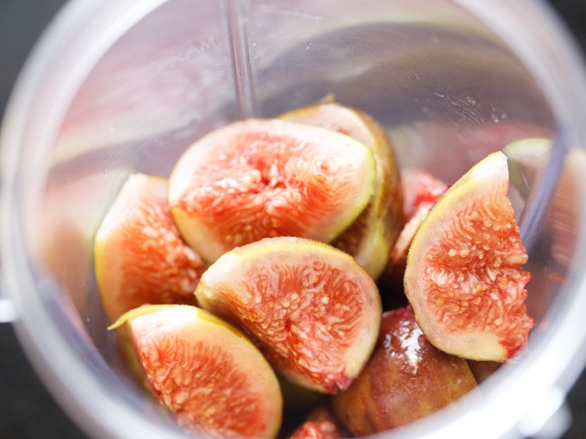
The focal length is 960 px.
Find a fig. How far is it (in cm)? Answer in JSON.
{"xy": [471, 268], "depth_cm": 21.4}
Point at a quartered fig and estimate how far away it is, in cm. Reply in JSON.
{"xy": [269, 185], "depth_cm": 23.0}
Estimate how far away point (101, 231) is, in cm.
22.5
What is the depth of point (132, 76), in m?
0.227
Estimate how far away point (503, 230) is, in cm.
21.0
